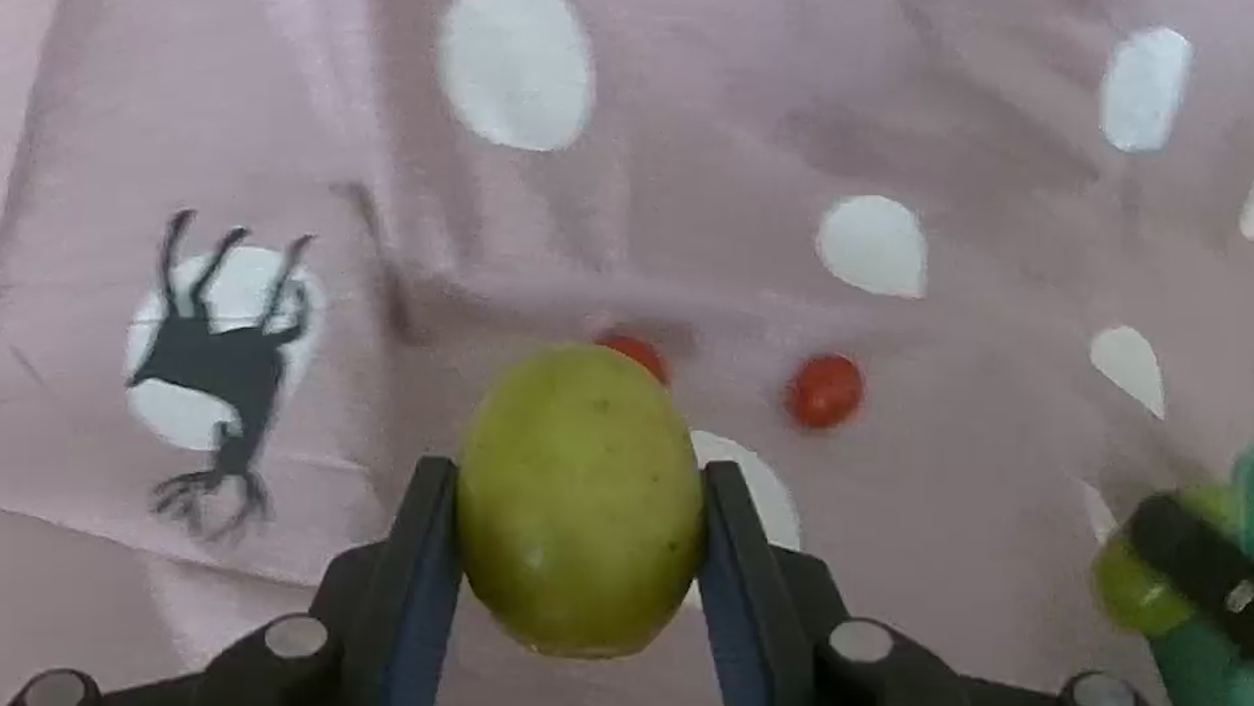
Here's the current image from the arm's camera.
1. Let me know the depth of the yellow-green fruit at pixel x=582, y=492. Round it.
10 centimetres or so.
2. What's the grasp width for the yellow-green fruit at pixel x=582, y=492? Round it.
3 centimetres, roughly.
